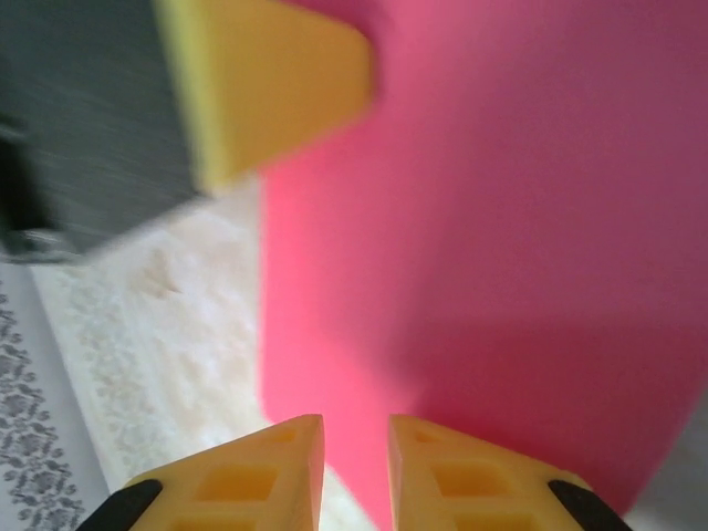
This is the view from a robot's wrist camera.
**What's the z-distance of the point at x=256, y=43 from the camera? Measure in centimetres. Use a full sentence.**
In this image, the depth of the point at x=256, y=43 is roughly 6.2 cm.

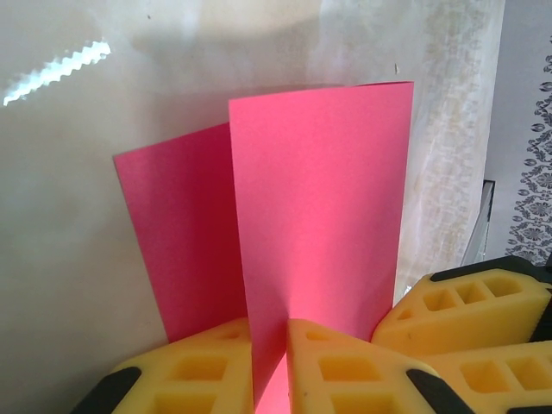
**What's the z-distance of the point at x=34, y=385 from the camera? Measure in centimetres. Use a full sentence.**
In this image, the depth of the point at x=34, y=385 is roughly 5.7 cm.

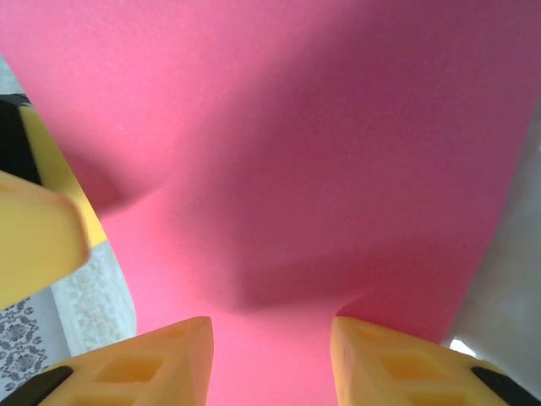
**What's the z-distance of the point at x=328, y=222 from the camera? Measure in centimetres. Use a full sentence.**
In this image, the depth of the point at x=328, y=222 is roughly 9.1 cm.

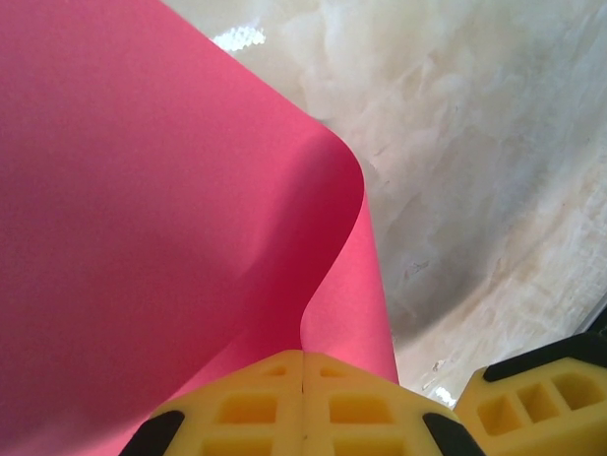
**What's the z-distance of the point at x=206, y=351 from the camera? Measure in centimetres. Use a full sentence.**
In this image, the depth of the point at x=206, y=351 is roughly 9.2 cm.

